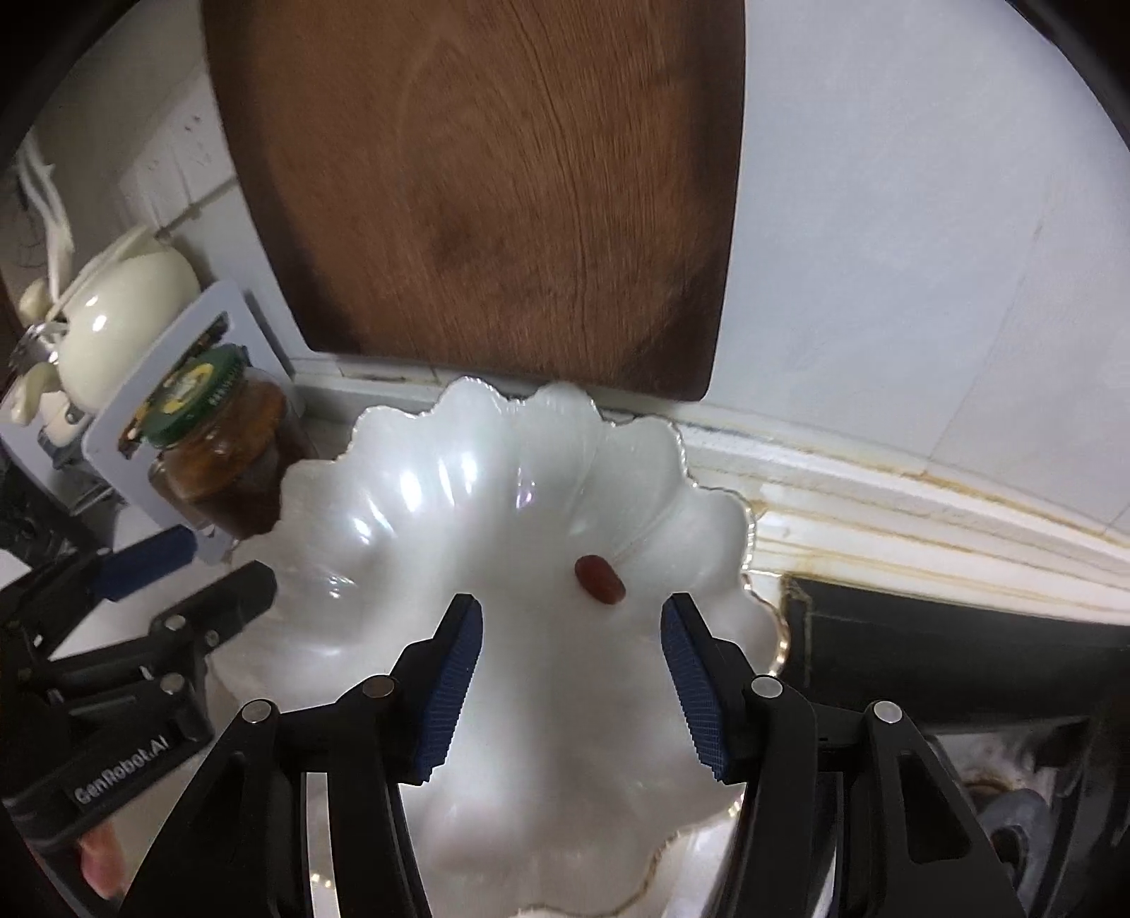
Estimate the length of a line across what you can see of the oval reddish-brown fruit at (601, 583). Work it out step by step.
True span: about 3.1 cm
Endpoints: (583, 556), (615, 603)
Span in the image = sqrt((615 - 583)^2 + (603 - 556)^2) = 57 px
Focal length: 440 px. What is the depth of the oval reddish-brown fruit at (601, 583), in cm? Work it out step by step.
Depth = focal length * true span / span in the image = 440 * 3.1 / 57 = 23.9 cm
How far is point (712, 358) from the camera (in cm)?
17.4
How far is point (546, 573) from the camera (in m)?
0.248
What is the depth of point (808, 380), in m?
0.202
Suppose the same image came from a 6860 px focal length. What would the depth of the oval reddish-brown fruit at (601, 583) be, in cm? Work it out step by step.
Depth = focal length * true span / span in the image = 6860 * 3.1 / 57 = 373.1 cm
